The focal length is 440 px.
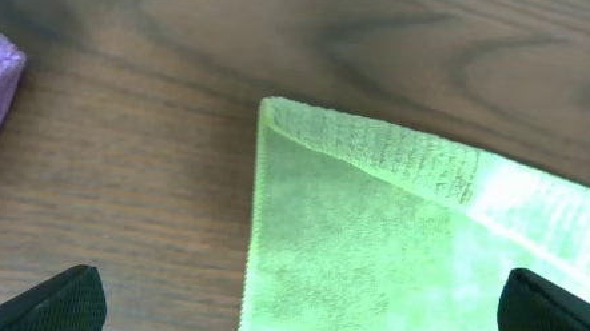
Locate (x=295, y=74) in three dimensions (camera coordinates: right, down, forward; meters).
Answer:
(0.000, -0.054, 0.252)

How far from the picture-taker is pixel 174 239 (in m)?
0.221

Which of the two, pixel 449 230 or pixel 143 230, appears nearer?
pixel 143 230

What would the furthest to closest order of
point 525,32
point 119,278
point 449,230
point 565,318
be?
1. point 525,32
2. point 449,230
3. point 119,278
4. point 565,318

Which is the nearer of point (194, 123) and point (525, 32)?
point (194, 123)

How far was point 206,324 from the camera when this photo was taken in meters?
0.217

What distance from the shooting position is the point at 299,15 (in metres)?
0.260

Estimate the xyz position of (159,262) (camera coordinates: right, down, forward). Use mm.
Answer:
(-67, 47, 217)

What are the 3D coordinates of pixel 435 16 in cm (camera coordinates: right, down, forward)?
(9.4, -9.9, 28.0)

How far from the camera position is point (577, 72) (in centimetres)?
29.6

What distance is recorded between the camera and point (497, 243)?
25.8 centimetres

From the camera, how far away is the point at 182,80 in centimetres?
23.7

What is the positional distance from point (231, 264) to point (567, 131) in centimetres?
23.4

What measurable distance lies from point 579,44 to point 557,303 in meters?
0.297

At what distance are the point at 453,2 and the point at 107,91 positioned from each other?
22.7cm

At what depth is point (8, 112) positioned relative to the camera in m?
0.215

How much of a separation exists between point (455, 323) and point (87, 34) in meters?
0.256

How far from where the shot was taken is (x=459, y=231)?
0.834 ft

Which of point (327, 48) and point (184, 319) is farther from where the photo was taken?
point (327, 48)

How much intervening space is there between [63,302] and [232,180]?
15.1 centimetres

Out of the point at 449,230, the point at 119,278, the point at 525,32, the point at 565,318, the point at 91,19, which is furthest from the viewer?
the point at 525,32

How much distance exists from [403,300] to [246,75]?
0.152m

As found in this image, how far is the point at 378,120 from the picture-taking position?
257 millimetres
